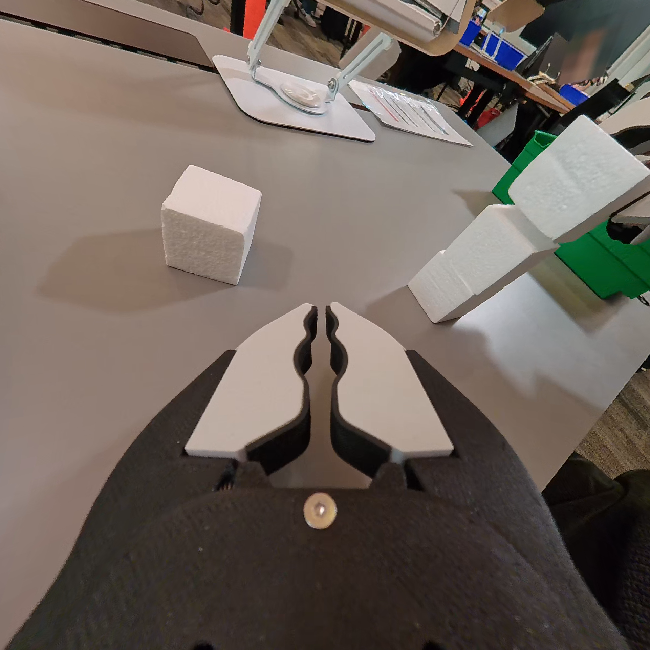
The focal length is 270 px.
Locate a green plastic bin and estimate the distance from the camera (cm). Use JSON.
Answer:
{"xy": [598, 263], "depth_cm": 42.6}

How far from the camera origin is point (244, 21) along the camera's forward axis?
216.8 cm

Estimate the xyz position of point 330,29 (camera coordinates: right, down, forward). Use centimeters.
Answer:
(7.7, -382.2, 352.9)

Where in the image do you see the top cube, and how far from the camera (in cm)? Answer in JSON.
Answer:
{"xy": [577, 182], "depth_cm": 15.8}

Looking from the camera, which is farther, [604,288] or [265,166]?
[604,288]

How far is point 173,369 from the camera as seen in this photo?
156 mm

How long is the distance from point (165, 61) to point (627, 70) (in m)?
7.466

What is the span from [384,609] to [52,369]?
0.174 m

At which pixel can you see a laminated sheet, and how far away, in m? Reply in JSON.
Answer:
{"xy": [408, 109], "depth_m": 0.613}

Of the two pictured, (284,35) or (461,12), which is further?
(284,35)

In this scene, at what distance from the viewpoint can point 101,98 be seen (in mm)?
257

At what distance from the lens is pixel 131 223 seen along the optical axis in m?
0.197

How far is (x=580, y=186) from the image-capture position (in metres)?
0.157

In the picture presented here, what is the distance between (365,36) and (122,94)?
1.146 ft

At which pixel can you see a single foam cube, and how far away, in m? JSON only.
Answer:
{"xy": [211, 225], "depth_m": 0.160}

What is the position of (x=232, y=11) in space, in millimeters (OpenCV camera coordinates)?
(-489, -1662, 1447)

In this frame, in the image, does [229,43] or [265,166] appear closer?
[265,166]

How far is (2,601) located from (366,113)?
667mm

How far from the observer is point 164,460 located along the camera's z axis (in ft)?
0.202

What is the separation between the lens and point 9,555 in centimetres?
10.1

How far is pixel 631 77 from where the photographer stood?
437.8cm

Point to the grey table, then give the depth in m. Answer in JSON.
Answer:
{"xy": [105, 351], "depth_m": 0.148}
